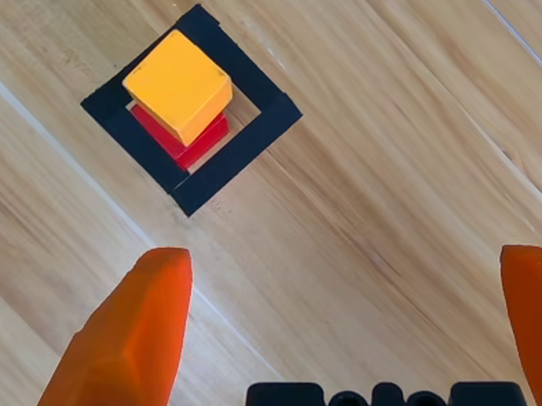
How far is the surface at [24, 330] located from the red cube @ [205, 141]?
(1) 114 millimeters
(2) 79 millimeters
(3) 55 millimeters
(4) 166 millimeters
(4) 166 millimeters
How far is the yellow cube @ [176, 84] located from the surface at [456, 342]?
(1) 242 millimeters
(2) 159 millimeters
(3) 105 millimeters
(1) 242 millimeters
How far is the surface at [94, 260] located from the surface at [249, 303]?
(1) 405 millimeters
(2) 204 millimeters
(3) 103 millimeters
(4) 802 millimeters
(3) 103 millimeters
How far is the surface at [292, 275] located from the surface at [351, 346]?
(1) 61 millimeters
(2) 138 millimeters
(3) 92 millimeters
(1) 61 millimeters
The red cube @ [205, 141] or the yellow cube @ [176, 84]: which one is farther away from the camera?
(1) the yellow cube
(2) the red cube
(2) the red cube
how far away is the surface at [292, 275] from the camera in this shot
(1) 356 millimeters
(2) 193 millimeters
(1) 356 millimeters
